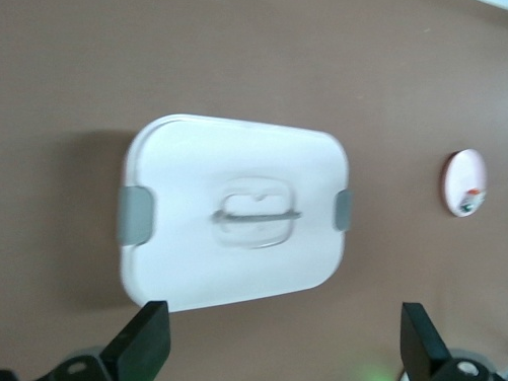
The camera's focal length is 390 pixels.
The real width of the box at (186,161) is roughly 237 mm.
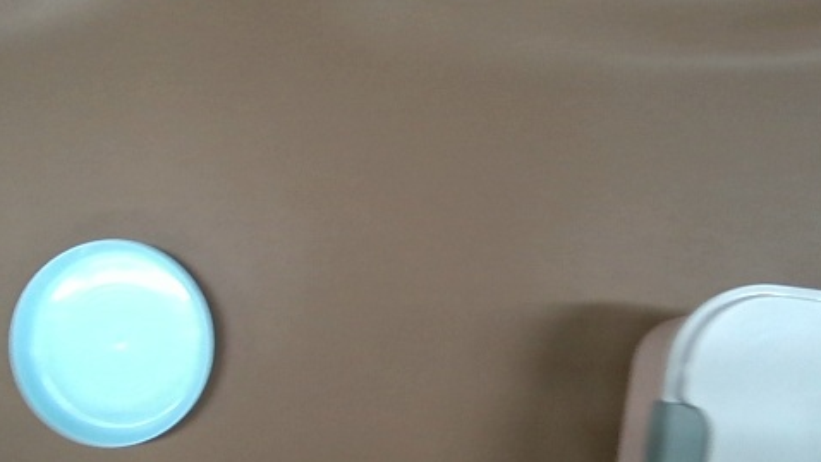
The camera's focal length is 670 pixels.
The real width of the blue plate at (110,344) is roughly 190 mm.
